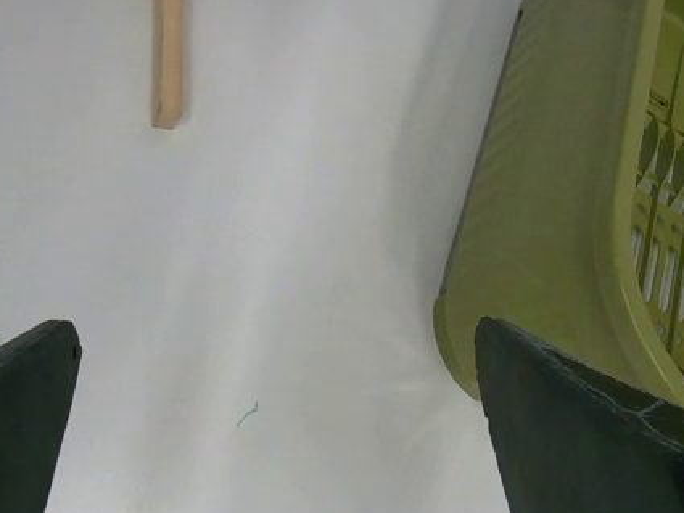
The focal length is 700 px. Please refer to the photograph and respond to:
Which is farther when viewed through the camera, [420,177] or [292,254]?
[420,177]

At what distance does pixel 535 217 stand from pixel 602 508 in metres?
0.27

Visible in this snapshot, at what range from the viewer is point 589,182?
0.32 meters

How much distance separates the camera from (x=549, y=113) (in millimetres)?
392

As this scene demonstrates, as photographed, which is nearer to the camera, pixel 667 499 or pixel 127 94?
pixel 667 499

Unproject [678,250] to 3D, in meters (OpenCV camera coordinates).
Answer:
(0.237, -0.005, 0.513)

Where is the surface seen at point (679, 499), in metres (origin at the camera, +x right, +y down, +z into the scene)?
(0.036, 0.026, 0.077)

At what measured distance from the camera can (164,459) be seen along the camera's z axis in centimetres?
34.3

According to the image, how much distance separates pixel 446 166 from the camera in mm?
463

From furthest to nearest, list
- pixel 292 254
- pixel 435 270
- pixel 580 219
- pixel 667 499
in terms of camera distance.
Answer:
1. pixel 435 270
2. pixel 292 254
3. pixel 580 219
4. pixel 667 499

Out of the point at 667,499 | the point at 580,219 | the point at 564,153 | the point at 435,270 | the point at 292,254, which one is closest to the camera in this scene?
the point at 667,499

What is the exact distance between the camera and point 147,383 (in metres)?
0.35

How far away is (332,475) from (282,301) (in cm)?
9.9

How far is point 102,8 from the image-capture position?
0.38 metres

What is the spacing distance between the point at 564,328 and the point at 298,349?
143 mm

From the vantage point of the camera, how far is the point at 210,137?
1.293 feet

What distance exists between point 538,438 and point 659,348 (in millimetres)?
180

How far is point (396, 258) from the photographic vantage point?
0.43m

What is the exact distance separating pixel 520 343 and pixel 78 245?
0.28m

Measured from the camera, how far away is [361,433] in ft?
1.29

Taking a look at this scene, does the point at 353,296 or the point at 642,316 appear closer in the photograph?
the point at 642,316

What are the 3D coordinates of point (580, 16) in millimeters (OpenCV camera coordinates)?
(135, -138, 410)
